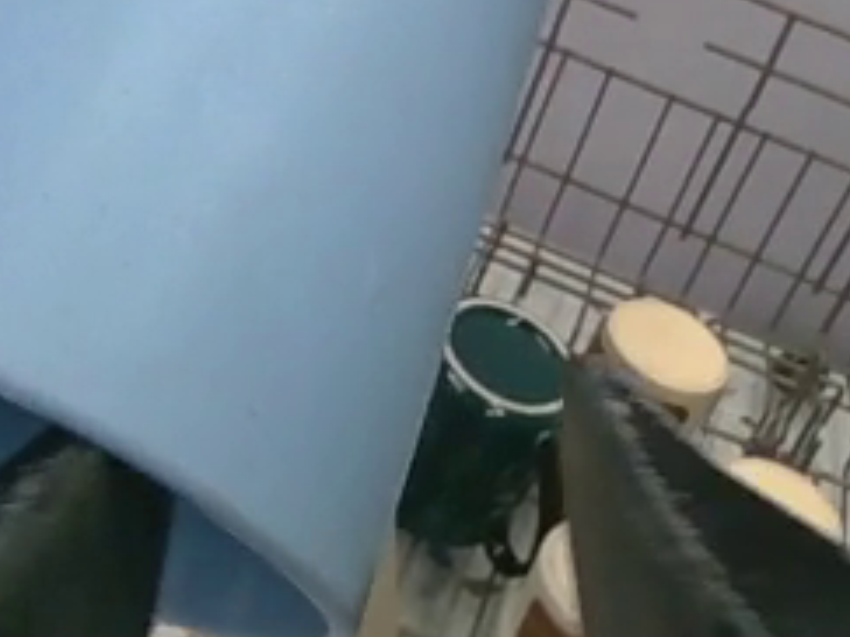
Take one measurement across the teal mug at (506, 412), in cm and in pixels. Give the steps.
True size ≈ 10.9 cm
Opposite edges: (467, 548), (533, 319)
Size in pixels = √((533 − 467)² + (548 − 319)²) = 238 px
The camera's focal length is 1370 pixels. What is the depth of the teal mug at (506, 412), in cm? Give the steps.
Depth = focal length × true size / size in pixels = 1370 × 10.9 / 238 = 62.7 cm
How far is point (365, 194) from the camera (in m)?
0.14
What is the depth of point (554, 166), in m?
0.96
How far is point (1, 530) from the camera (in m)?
0.10
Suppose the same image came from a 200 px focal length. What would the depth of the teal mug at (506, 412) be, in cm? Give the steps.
Depth = focal length × true size / size in pixels = 200 × 10.9 / 238 = 9.2 cm
